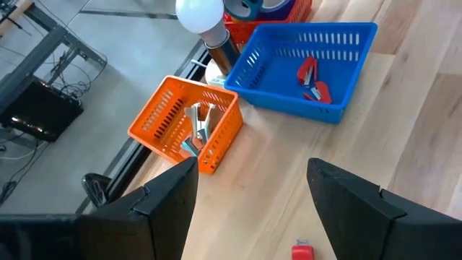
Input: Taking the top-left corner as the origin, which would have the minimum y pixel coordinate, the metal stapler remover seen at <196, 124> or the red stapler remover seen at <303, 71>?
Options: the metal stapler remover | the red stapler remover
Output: the red stapler remover
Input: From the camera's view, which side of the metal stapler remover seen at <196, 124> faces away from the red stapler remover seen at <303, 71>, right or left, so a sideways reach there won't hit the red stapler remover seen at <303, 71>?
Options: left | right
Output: left
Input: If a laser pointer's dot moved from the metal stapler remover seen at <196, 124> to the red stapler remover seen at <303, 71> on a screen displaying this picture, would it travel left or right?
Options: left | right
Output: right
